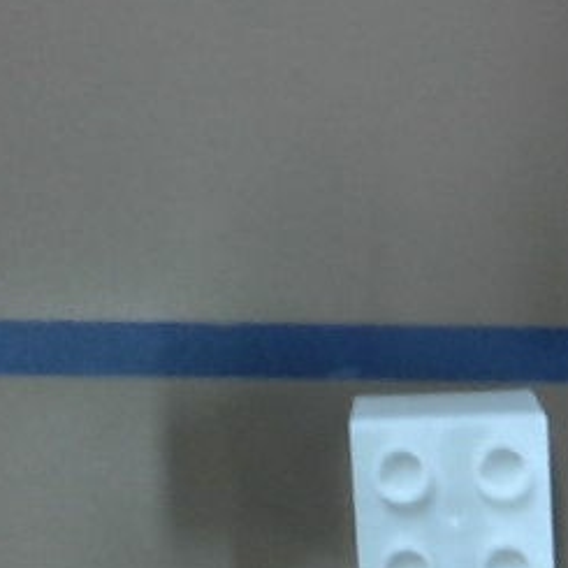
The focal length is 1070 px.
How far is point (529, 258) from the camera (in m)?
0.195
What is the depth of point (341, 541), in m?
0.203
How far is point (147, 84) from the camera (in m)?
0.196
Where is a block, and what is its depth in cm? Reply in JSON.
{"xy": [453, 534], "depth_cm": 17.8}
